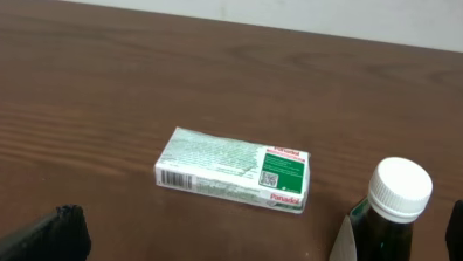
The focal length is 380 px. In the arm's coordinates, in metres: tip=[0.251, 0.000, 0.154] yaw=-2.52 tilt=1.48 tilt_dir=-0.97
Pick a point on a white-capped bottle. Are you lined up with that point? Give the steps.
White-capped bottle: at (379, 234)
Spot straight below the gripper: below the picture
Gap right in the picture ≈ 0.079 m
Gap up in the picture ≈ 0.070 m
Picture right, in the arm's axes = (cos(yaw), sin(yaw)) = (cos(-2.52), sin(-2.52)) = (-0.813, -0.582)
Picture up, in the arm's axes = (-sin(yaw), cos(yaw)) = (0.582, -0.813)
Move = gap right × picture right + gap up × picture up = 0.079 × (-0.813, -0.582) + 0.070 × (0.582, -0.813) = (-0.023, -0.103) m
Goal = tip + move = (0.251, 0.000) + (-0.023, -0.103) = (0.228, -0.103) m
Length of the move = √((-0.023)² + (-0.103)²) = 0.106 m
Lined up (within 0.02 m)? 0.106 ≥ 0.02, so no
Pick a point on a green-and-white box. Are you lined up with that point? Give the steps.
Green-and-white box: at (232, 167)
Spot straight below the gripper: below the picture
Gap right in the picture ≈ -0.002 m
Gap up in the picture ≈ 0.162 m
Picture right, in the arm's axes = (cos(yaw), sin(yaw)) = (cos(-2.52), sin(-2.52)) = (-0.813, -0.582)
Picture up, in the arm's axes = (-sin(yaw), cos(yaw)) = (0.582, -0.813)
Move = gap right × picture right + gap up × picture up = -0.002 × (-0.813, -0.582) + 0.162 × (0.582, -0.813) = (0.096, -0.131) m
Goal = tip + move = (0.251, 0.000) + (0.096, -0.131) = (0.347, -0.131) m
Length of the move = √(0.096² + (-0.131)²) = 0.162 m
Lined up (within 0.02 m)? 0.162 ≥ 0.02, so no
